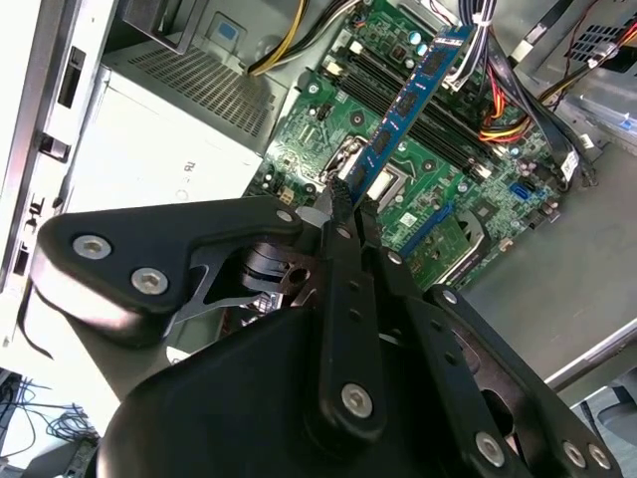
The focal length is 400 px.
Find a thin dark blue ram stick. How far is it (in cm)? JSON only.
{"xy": [445, 47], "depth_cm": 14.9}
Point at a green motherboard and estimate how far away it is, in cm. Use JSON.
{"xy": [494, 193], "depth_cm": 35.2}
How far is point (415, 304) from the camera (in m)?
0.100
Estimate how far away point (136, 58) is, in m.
0.196
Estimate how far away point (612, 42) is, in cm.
23.6
